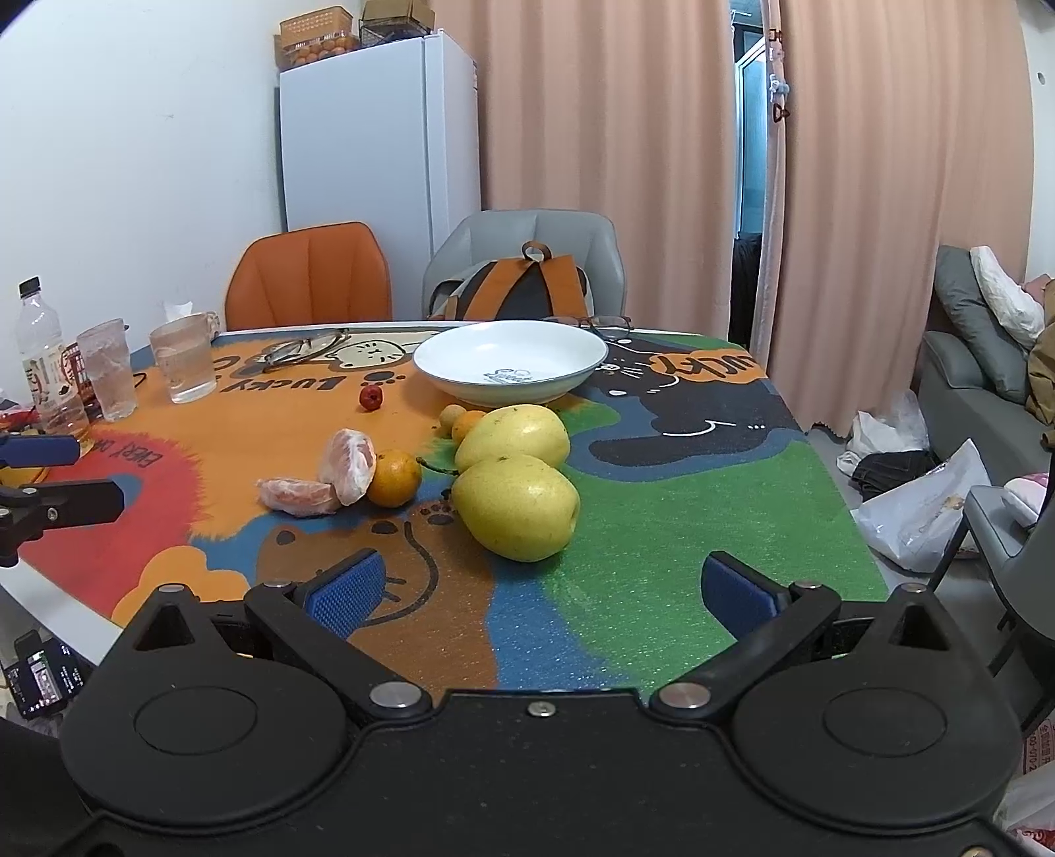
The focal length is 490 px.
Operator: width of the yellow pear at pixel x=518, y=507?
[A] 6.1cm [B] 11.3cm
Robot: A
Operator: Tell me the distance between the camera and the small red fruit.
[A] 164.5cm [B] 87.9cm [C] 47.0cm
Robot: C
